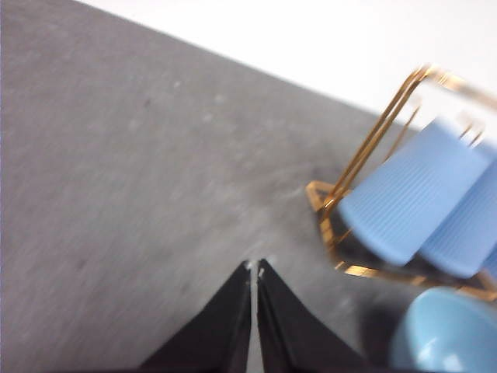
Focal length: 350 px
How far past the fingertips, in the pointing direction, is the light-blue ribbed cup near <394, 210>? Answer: The axial distance from the jaws to the light-blue ribbed cup near <394, 210> is 6.6in.
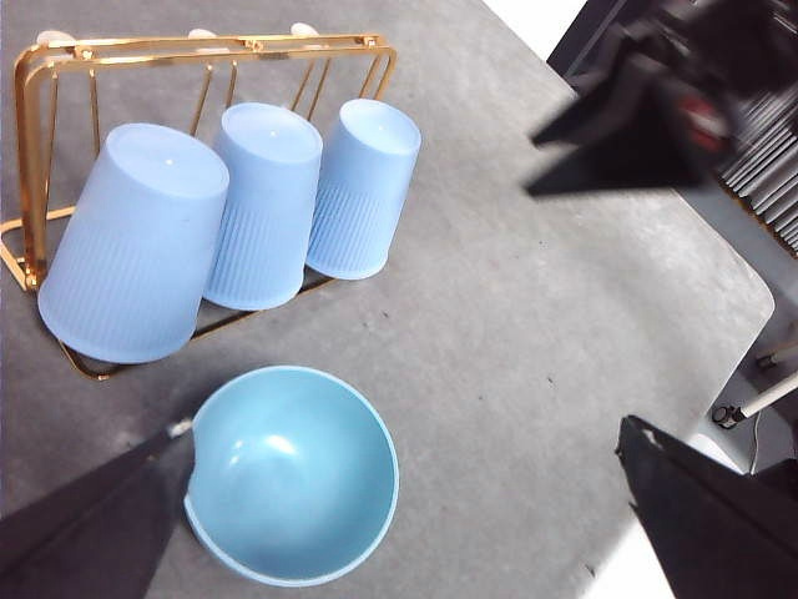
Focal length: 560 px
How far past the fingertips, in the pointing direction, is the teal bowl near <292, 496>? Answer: The axial distance from the jaws to the teal bowl near <292, 496> is 7.0in.
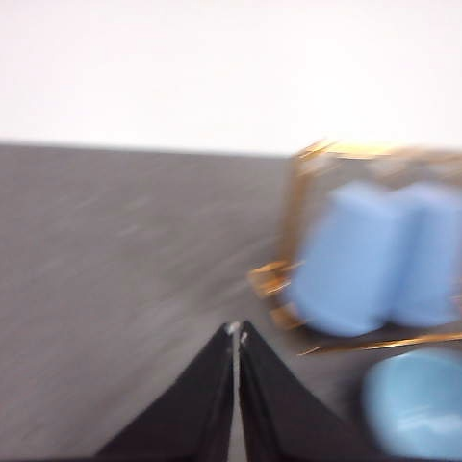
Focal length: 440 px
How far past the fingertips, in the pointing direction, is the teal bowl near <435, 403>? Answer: The axial distance from the jaws to the teal bowl near <435, 403> is 6.5in.
